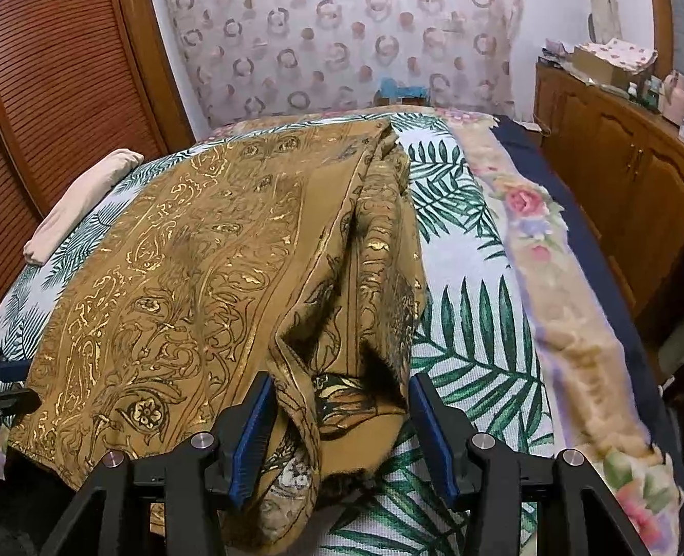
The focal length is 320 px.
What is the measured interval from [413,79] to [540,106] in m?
0.799

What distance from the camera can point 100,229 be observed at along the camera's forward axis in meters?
0.376

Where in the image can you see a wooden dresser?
(643, 165)

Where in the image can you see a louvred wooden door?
(37,104)

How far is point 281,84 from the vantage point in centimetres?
181.0

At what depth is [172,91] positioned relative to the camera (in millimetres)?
1716

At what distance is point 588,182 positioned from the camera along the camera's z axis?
3.554ft

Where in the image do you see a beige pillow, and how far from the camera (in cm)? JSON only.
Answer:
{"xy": [82, 201], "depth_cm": 42.7}

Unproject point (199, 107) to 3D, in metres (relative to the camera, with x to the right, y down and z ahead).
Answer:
(-1.050, -1.289, 1.977)

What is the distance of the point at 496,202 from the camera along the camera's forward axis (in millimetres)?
697

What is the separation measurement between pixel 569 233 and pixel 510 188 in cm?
21.0

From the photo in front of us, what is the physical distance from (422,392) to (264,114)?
2.290 m

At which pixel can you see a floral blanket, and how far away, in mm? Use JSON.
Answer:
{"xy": [570, 309], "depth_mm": 450}

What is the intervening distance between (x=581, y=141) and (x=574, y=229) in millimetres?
917

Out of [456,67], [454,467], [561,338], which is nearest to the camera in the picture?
[454,467]

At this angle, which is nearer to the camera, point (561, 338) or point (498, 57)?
point (561, 338)

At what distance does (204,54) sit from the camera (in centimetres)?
166.3

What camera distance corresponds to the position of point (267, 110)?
6.422ft

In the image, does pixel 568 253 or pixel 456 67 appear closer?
pixel 568 253

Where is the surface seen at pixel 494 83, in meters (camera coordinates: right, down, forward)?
(0.905, -1.190, 1.515)

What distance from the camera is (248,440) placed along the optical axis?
0.237 ft
